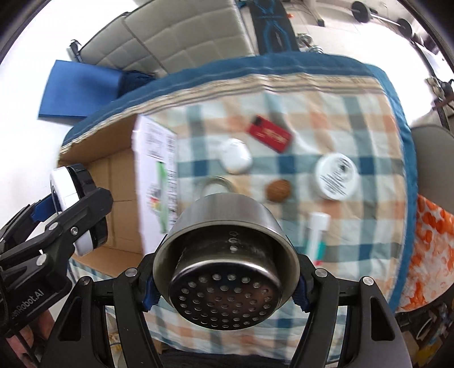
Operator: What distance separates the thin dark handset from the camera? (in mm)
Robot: Not visible
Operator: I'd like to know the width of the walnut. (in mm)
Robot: 36
